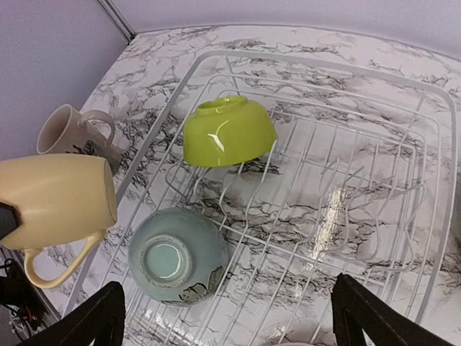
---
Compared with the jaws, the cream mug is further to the left in the image.
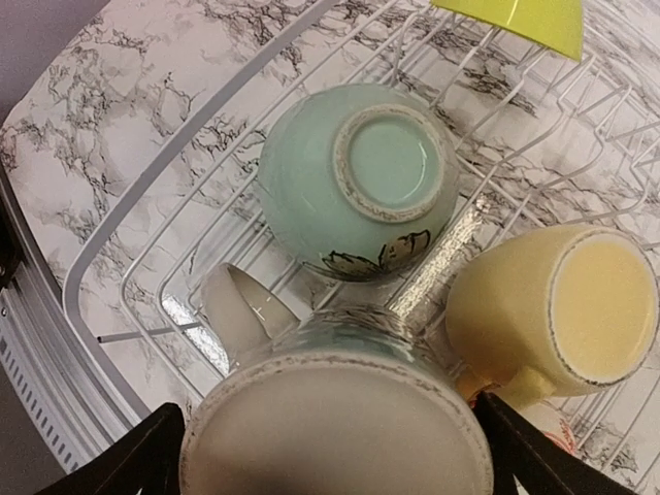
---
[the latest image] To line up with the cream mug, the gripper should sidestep right.
